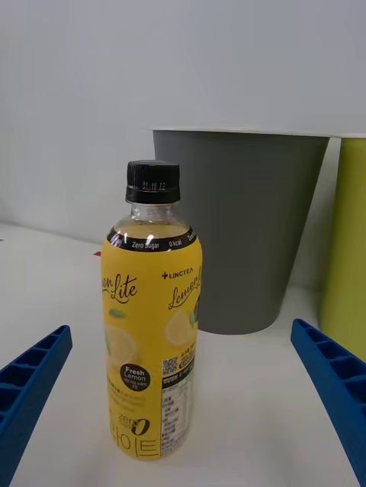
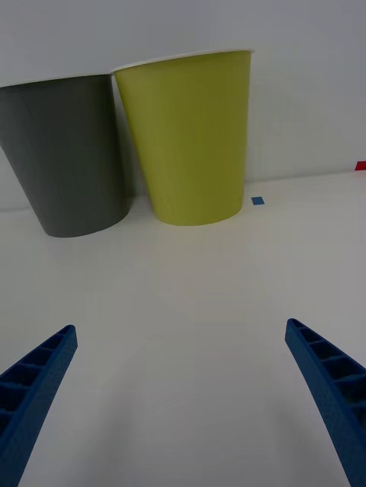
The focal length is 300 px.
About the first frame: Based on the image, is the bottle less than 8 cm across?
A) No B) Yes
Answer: B
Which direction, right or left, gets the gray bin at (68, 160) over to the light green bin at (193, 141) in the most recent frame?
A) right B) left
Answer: A
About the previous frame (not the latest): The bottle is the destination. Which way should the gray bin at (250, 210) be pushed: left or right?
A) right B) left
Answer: B
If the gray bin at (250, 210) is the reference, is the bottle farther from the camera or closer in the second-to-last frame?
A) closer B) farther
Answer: A
